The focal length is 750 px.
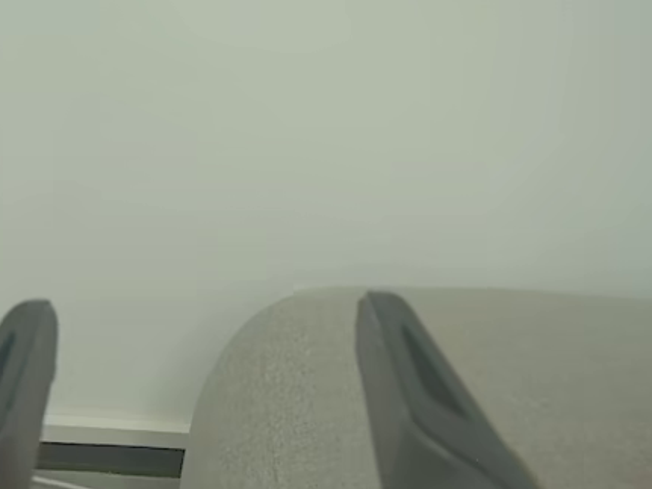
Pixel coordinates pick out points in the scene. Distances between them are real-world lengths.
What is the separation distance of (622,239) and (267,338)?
0.383 metres

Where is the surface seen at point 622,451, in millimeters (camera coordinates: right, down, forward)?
(140, 100, 389)

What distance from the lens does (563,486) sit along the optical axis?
362mm

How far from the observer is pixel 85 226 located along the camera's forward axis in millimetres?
630

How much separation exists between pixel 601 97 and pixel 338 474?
41.4 centimetres

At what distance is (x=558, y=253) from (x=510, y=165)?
0.358ft

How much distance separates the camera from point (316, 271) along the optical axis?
2.271ft

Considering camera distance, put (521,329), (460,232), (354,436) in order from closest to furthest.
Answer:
(354,436) → (521,329) → (460,232)

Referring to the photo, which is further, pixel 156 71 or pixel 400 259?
pixel 400 259

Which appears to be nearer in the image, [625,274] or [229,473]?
[229,473]

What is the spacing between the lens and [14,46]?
541 mm

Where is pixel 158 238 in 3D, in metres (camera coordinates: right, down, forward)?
(-0.151, -0.006, 0.648)

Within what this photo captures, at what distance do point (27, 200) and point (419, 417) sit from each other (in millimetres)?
586

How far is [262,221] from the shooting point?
657 millimetres

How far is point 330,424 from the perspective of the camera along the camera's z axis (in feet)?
1.313

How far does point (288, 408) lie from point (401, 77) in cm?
29.9

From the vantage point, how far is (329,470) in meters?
0.373

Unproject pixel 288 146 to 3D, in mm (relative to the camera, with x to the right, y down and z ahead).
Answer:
(-34, -82, 622)

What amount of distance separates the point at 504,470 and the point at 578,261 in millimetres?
678

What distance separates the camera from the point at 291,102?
0.602m

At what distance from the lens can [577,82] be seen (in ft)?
2.077

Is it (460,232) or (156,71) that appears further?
(460,232)

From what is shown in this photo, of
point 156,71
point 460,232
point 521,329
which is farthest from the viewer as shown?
point 460,232
